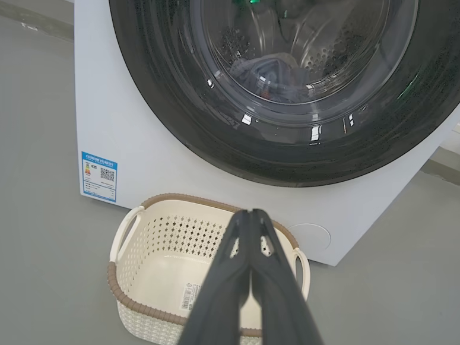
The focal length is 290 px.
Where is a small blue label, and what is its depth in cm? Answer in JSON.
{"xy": [99, 168], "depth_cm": 52.1}
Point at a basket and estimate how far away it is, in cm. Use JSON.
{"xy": [159, 264], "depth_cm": 52.7}
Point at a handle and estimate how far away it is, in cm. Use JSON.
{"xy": [138, 209], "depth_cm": 44.0}
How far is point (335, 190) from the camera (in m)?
0.52
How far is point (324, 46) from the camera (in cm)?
42.1
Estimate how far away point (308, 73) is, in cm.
44.5
